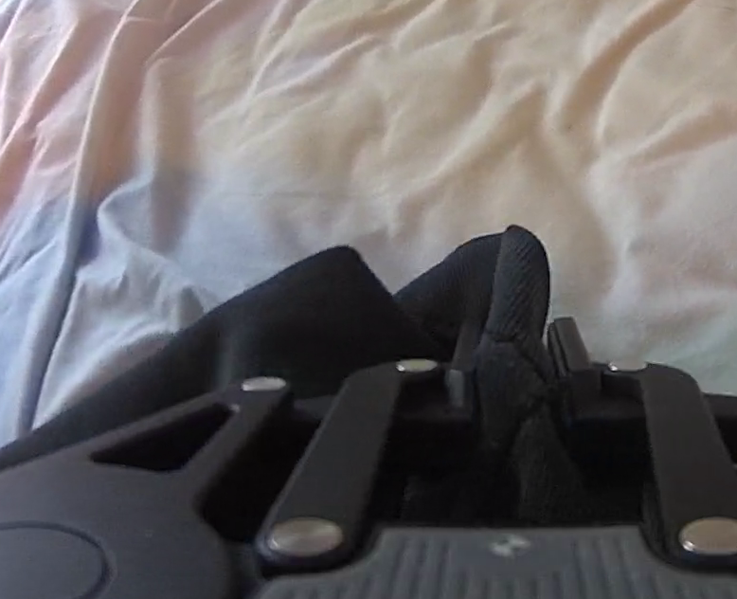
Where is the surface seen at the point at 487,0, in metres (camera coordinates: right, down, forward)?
(0.054, -0.143, 0.314)

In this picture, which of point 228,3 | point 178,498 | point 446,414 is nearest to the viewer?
point 178,498

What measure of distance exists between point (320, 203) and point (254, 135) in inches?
2.62

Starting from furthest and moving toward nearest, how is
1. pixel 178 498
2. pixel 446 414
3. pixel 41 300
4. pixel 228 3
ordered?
pixel 228 3, pixel 41 300, pixel 446 414, pixel 178 498

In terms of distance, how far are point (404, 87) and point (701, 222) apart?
14.9 centimetres

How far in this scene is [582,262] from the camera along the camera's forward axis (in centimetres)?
21.1

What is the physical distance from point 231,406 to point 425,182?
0.590 feet

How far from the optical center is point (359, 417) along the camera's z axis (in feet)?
0.29

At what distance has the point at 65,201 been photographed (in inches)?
12.77

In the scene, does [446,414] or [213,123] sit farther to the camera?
[213,123]

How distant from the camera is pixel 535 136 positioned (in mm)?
253

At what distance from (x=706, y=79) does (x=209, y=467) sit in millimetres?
228

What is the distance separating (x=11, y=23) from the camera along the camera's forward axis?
0.51 metres

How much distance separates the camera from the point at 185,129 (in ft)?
1.10

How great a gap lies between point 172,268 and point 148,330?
29 mm

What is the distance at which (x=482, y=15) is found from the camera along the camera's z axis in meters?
0.31

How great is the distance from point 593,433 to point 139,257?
22.0cm

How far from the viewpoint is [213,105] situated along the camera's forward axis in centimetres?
34.4

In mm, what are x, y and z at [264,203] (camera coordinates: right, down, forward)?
(-42, -37, 277)

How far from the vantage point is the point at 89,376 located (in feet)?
0.80

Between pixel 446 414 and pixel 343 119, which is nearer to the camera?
pixel 446 414

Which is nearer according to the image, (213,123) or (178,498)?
(178,498)

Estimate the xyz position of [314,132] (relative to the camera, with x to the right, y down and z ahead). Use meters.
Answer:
(-0.024, -0.070, 0.297)
